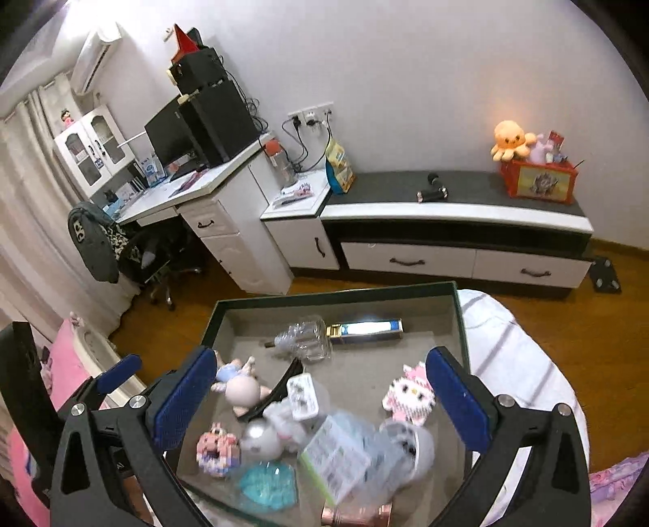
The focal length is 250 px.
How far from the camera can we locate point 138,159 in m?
1.62

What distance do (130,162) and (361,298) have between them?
7.958 ft

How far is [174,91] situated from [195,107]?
25.00 inches

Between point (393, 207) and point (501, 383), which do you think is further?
point (393, 207)

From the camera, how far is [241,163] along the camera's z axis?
101.7 cm

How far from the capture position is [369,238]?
103.0 centimetres

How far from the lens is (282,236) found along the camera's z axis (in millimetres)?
1192

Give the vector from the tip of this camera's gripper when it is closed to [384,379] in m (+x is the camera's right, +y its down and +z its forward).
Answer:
(0.063, 0.064, 0.098)

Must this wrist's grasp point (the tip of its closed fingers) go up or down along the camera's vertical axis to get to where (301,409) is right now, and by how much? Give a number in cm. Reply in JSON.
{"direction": "down", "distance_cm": 7.1}

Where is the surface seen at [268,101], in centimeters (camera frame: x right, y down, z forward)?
(-25.4, -88.0, 100.6)

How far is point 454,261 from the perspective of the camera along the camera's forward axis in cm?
92.4

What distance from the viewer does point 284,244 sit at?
1240mm

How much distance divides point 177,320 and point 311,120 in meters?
1.51

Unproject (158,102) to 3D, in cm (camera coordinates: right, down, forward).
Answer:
(-109.1, -119.0, 110.7)

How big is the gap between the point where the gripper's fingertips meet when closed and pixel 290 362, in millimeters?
161

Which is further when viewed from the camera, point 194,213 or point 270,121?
point 270,121

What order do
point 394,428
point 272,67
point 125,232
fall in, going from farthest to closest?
point 125,232 > point 272,67 > point 394,428

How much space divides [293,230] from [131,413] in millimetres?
1108

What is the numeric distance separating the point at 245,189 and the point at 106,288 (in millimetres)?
1891

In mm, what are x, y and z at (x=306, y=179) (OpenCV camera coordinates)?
(-67, -497, 1197)

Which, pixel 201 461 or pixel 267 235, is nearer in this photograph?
pixel 201 461

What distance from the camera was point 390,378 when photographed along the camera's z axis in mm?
226

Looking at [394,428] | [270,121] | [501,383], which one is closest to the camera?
[394,428]

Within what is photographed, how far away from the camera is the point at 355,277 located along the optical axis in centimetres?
126.1

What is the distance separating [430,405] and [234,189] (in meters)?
1.04

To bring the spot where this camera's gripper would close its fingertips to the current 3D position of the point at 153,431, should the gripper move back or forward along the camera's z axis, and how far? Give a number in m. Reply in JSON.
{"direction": "back", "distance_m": 0.074}

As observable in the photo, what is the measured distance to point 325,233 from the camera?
1077mm
